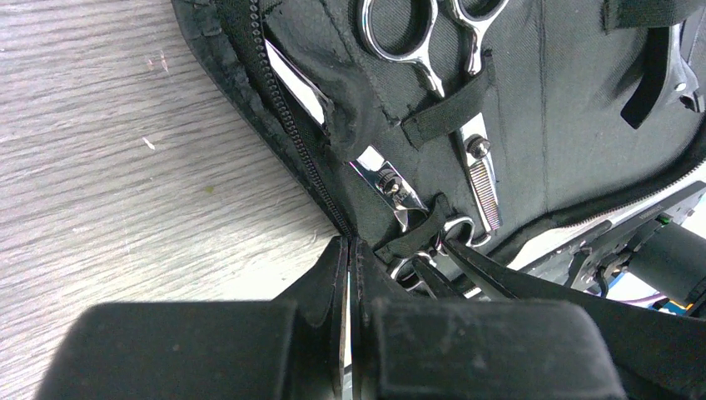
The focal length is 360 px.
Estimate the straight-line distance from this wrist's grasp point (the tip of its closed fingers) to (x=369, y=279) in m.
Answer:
0.05

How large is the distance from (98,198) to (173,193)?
0.02 metres

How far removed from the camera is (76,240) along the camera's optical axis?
0.338 feet

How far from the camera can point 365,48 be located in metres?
0.11

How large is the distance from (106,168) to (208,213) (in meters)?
0.03

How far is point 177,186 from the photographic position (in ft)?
0.36

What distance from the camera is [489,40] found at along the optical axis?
0.417 feet

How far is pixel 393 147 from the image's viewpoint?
0.443 ft

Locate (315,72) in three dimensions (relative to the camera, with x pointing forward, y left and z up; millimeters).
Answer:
(104, 11, 37)

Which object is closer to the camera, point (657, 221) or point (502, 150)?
point (502, 150)

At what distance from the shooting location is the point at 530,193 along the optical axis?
0.20 metres

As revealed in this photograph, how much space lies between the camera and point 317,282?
95 millimetres

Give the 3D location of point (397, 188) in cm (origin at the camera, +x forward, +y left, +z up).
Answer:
(14.4, -1.8, 0.5)

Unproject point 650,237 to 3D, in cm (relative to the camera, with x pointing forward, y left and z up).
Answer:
(33.6, -28.1, -3.4)

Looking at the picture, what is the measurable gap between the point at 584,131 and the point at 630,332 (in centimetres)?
13.0

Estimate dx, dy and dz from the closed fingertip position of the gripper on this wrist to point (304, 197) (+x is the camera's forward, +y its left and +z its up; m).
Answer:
(-0.014, 0.015, 0.019)

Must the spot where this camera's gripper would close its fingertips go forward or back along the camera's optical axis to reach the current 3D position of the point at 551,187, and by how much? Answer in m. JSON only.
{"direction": "forward", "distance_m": 0.063}

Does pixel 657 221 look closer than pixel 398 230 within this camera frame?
No

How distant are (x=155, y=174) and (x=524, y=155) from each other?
163 mm

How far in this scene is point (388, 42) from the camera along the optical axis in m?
0.11

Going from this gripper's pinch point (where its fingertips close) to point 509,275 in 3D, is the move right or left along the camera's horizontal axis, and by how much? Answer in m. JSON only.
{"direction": "right", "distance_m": 0.065}

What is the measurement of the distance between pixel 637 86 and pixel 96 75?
23.9cm

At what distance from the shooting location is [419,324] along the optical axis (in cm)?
3.3

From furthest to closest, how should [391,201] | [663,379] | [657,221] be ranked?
[657,221] > [391,201] > [663,379]

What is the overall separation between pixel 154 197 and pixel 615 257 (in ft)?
1.27

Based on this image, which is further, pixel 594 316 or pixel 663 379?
pixel 594 316

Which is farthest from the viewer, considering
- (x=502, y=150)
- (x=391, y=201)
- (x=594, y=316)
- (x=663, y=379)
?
(x=502, y=150)
